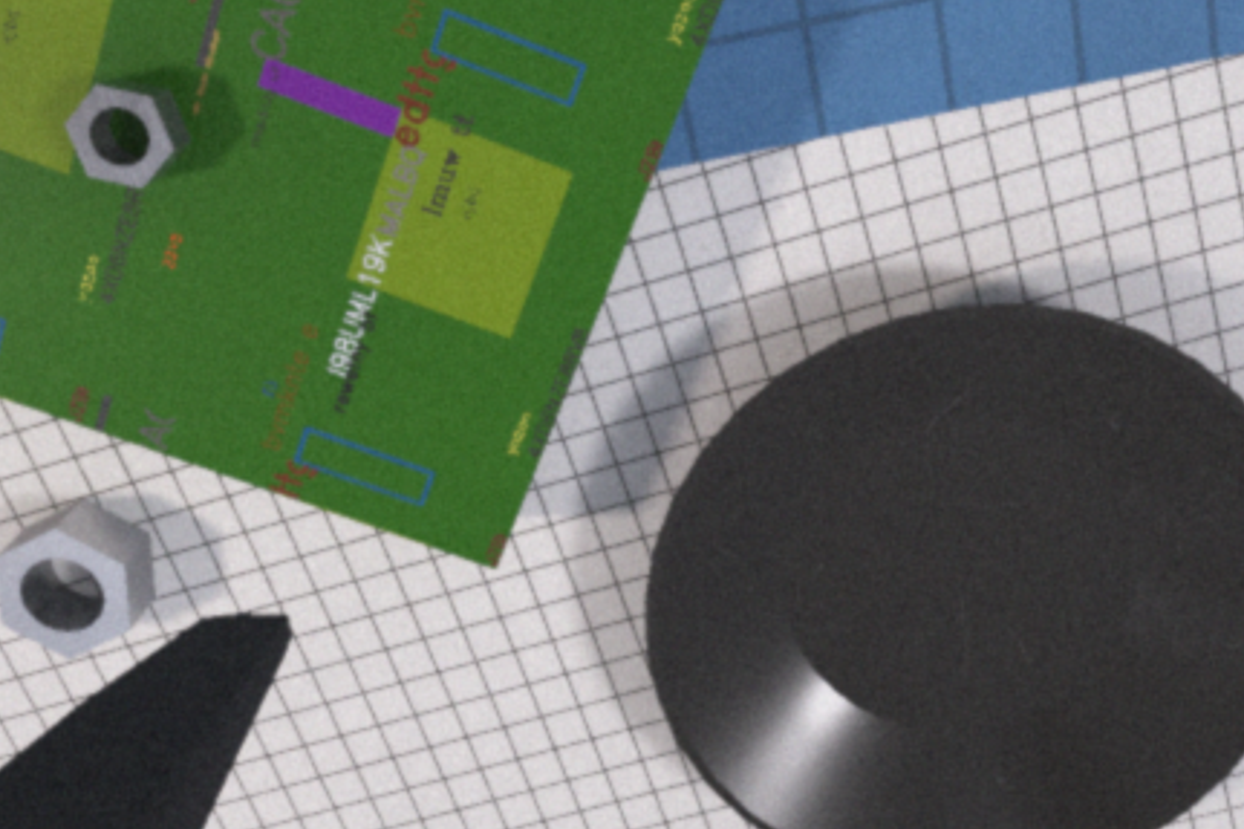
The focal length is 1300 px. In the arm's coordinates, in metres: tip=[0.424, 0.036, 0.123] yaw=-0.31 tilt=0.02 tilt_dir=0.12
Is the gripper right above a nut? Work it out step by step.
Nut: pixel (102, 142)
Where the gripper would land: (726, 201)
Offset right in the picture ≈ -0.131 m
Offset up in the picture ≈ 0.018 m
Picture right, in the arm's axes = (cos(yaw), sin(yaw)) = (cos(-0.31), sin(-0.31)) = (0.952, -0.305)
Picture up, in the arm's axes = (-sin(yaw), cos(yaw)) = (0.305, 0.952)
Move = offset right × picture right + offset up × picture up = -0.131 × (0.952, -0.305) + 0.018 × (0.305, 0.952) = (-0.119, 0.057) m
Goal = tip + move = (0.424, 0.036) + (-0.119, 0.057) = (0.305, 0.093) m
Length of the move = √((-0.119)² + 0.057²) = 0.132 m
Lined up (within 0.02 m)? 0.132 ≥ 0.02, so no
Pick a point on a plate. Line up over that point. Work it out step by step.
Plate: pixel (979, 596)
Where the gripper would land: (726, 201)
Offset right in the picture ≈ 0.069 m
Offset up in the picture ≈ -0.103 m
Picture right, in the arm's axes = (cos(yaw), sin(yaw)) = (cos(-0.31), sin(-0.31)) = (0.952, -0.305)
Picture up, in the arm's axes = (-sin(yaw), cos(yaw)) = (0.305, 0.952)
Move = offset right × picture right + offset up × picture up = 0.069 × (0.952, -0.305) + (-0.103) × (0.305, 0.952) = (0.034, -0.119) m
Goal = tip + move = (0.424, 0.036) + (0.034, -0.119) = (0.458, -0.083) m
Length of the move = √(0.034² + (-0.119)²) = 0.124 m
Already lined up (within 0.02 m)? 0.124 ≥ 0.02, so no
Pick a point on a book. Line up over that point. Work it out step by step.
Book: pixel (295, 38)
Where the gripper would land: (726, 201)
Offset right in the picture ≈ -0.091 m
Offset up in the picture ≈ 0.039 m
Picture right, in the arm's axes = (cos(yaw), sin(yaw)) = (cos(-0.31), sin(-0.31)) = (0.952, -0.305)
Picture up, in the arm's axes = (-sin(yaw), cos(yaw)) = (0.305, 0.952)
Move = offset right × picture right + offset up × picture up = -0.091 × (0.952, -0.305) + 0.039 × (0.305, 0.952) = (-0.075, 0.065) m
Goal = tip + move = (0.424, 0.036) + (-0.075, 0.065) = (0.349, 0.101) m
Length of the move = √((-0.075)² + 0.065²) = 0.099 m
Already lined up (within 0.02 m)? 0.099 ≥ 0.02, so no
